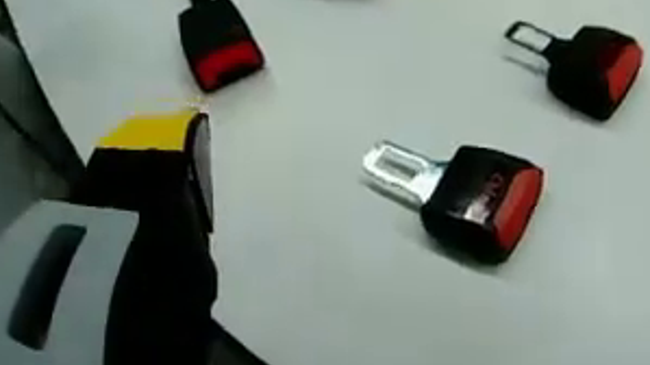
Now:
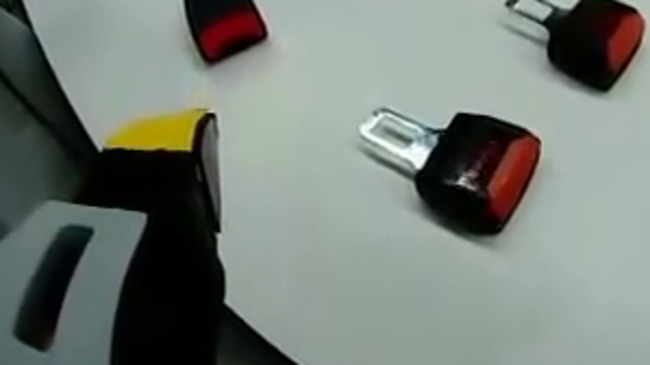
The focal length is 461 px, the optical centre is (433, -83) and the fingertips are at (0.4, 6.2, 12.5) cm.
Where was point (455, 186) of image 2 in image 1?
[461, 219]
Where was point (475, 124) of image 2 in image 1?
[478, 157]
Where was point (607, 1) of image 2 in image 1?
[606, 31]
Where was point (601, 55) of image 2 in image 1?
[600, 86]
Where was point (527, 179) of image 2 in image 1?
[530, 210]
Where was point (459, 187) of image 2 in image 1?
[465, 220]
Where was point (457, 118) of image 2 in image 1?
[461, 151]
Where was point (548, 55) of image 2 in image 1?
[548, 86]
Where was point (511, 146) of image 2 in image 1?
[516, 178]
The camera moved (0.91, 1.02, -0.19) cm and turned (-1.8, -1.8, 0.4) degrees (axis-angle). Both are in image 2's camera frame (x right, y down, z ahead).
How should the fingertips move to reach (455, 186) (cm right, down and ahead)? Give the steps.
Match in image 1: (461, 219)
Lens distortion: too large to triangulate
Depth ≈ 17.9 cm
Right of the camera ≈ 1.0 cm
Down from the camera ≈ 12.0 cm
From the fingertips = (right, down, depth) - fingertips = (1.0, 12.0, 17.9) - (0.4, 6.2, 12.5) = (0.6, 5.8, 5.4) cm
Between the fingers? no
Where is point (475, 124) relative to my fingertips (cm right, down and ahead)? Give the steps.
Match in image 1: (478, 157)
Lens distortion: too large to triangulate
Depth ≈ 20.7 cm
Right of the camera ≈ 2.0 cm
Down from the camera ≈ 10.1 cm
From the fingertips = (right, down, depth) - fingertips = (2.0, 10.1, 20.7) - (0.4, 6.2, 12.5) = (1.6, 3.9, 8.2) cm
Between the fingers? no
